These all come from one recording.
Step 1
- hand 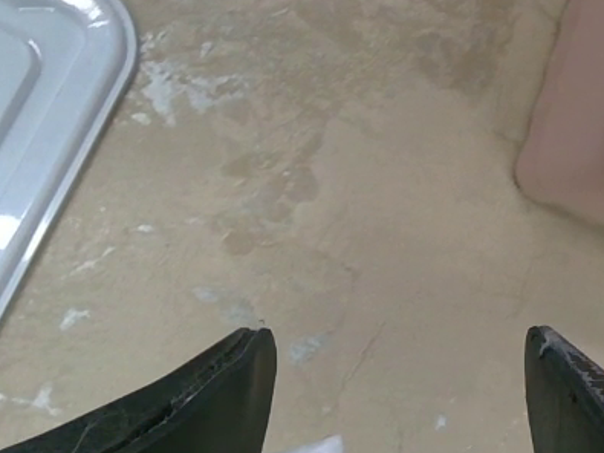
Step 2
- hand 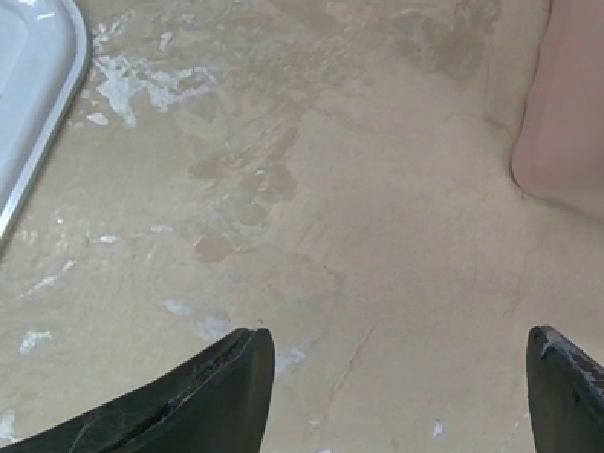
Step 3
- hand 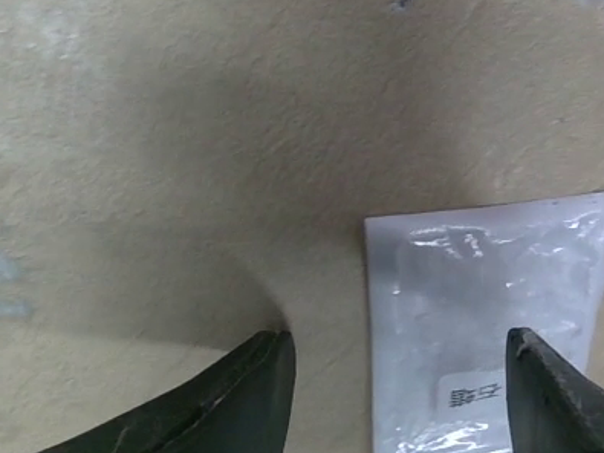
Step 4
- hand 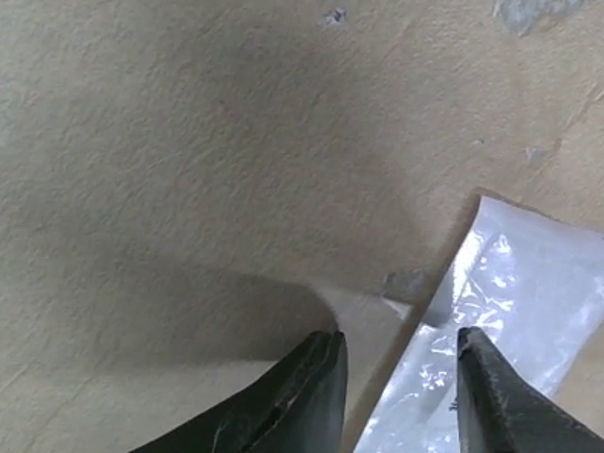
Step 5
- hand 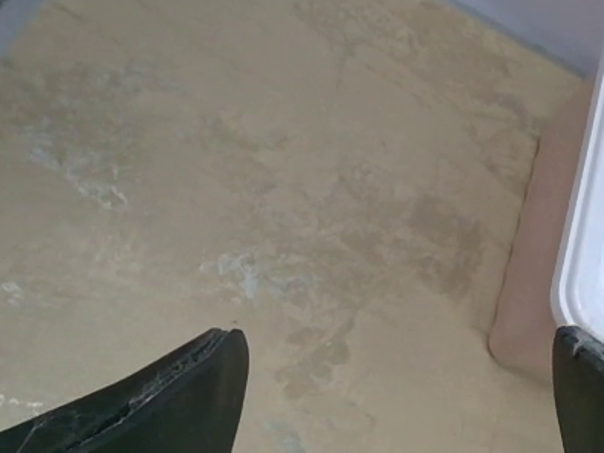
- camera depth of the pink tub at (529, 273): 473 millimetres.
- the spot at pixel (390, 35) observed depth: 611 millimetres.
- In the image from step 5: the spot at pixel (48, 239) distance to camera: 472 millimetres.
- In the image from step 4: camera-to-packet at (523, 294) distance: 159 millimetres.
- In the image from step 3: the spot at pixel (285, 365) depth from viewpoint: 139 millimetres.
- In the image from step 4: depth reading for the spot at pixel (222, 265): 136 millimetres.
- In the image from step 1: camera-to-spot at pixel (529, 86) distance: 367 millimetres.
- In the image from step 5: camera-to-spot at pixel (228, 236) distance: 501 millimetres.
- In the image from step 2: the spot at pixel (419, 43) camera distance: 334 millimetres.
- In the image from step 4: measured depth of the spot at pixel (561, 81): 132 millimetres.
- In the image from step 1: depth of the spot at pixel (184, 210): 337 millimetres.
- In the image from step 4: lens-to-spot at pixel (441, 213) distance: 142 millimetres.
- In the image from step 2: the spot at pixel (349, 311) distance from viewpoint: 326 millimetres.
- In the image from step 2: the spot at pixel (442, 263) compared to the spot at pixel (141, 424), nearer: The spot at pixel (141, 424).
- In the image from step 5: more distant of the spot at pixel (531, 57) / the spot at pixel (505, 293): The spot at pixel (531, 57).
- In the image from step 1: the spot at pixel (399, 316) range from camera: 350 millimetres.
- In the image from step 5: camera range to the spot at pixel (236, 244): 500 millimetres.
